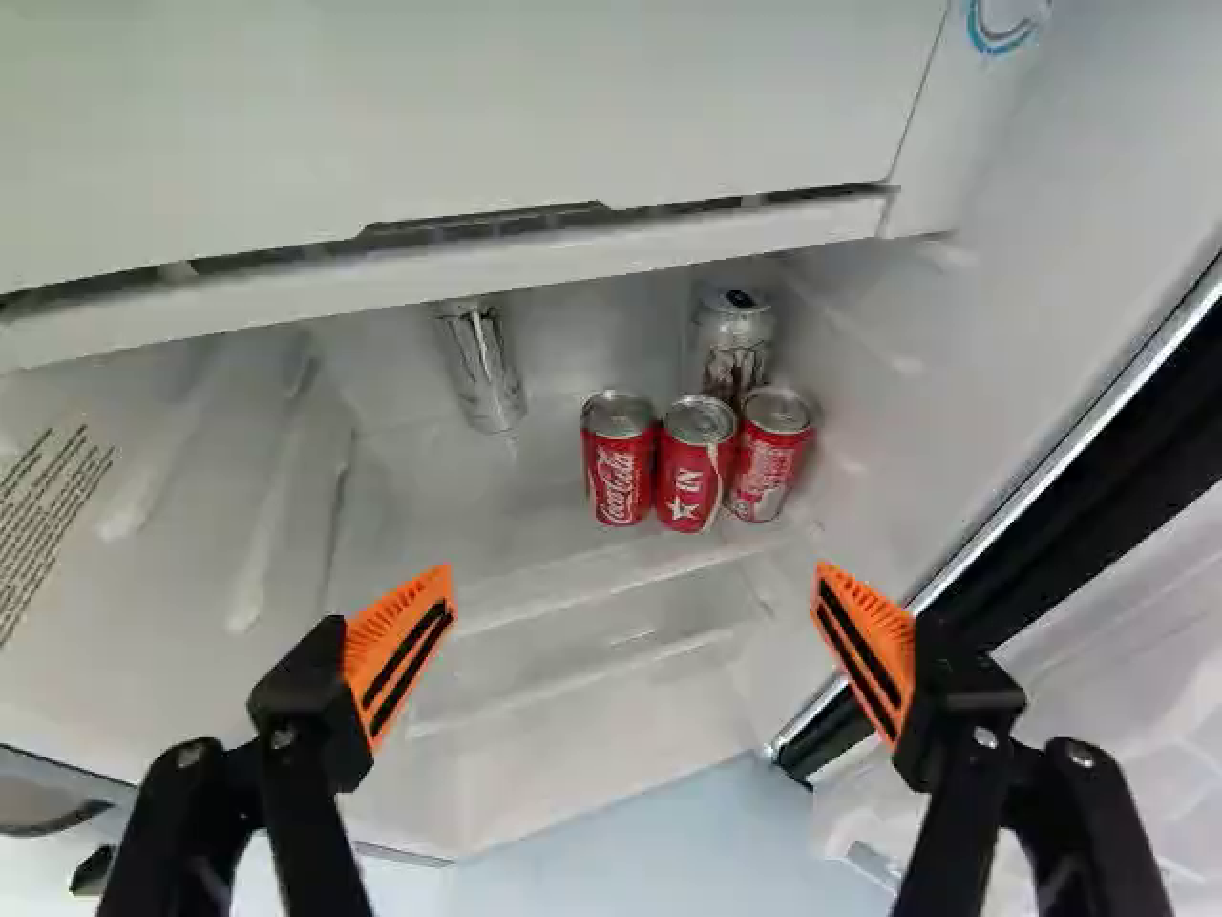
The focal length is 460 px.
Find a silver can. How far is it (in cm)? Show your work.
Pixel: (736, 348)
Edges: (698, 345), (770, 353)
Apparent size = sqrt((770 - 698)**2 + (353 - 345)**2) = 72 px
Actual size ~ 5.4 cm
Depth = focal length * actual size / apparent size = 460 * 5.4 / 72 = 34.5 cm
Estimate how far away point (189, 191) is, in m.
0.127
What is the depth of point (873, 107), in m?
0.166
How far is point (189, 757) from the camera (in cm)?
9.9
